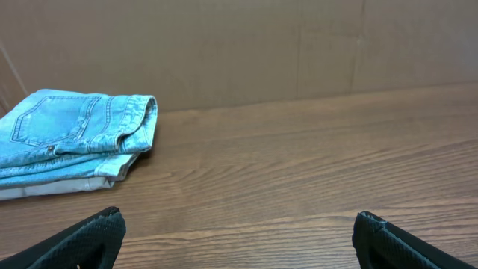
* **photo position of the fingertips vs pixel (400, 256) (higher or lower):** Higher
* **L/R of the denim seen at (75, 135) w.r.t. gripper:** Left
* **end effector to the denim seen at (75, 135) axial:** 0.28 m
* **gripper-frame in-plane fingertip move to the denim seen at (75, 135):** Left by 0.27 m and down by 0.10 m
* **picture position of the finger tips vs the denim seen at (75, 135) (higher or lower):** Lower
